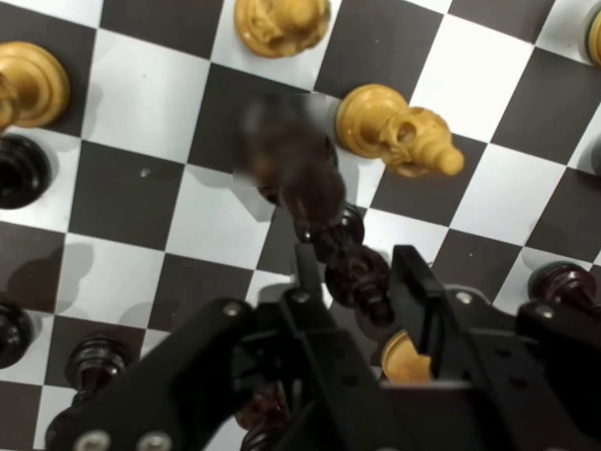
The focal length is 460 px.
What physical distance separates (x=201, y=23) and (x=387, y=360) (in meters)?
0.17

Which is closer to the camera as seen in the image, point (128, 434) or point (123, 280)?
point (128, 434)

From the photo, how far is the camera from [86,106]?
0.539ft

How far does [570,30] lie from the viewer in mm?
183

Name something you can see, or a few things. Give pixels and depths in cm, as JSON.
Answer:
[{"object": "chessboard", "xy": [116, 195], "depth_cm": 17.8}]

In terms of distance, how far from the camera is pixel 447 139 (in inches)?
5.18

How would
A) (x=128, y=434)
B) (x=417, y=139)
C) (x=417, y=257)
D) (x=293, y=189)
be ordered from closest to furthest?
(x=128, y=434)
(x=293, y=189)
(x=417, y=139)
(x=417, y=257)

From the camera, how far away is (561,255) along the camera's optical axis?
224mm

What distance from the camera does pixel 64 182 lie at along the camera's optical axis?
0.17 metres

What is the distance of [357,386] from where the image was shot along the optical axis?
0.281 feet

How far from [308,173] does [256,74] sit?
0.08 m

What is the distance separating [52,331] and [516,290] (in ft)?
0.71

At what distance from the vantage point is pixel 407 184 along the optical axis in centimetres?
19.7

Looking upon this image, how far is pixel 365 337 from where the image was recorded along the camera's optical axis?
0.23 metres

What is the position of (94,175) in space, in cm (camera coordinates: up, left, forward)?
(1.9, 8.0, 17.4)

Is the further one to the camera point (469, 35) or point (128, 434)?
point (469, 35)

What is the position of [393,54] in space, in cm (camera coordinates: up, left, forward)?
(6.4, -3.5, 17.5)

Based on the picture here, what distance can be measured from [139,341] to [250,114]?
11.5 centimetres
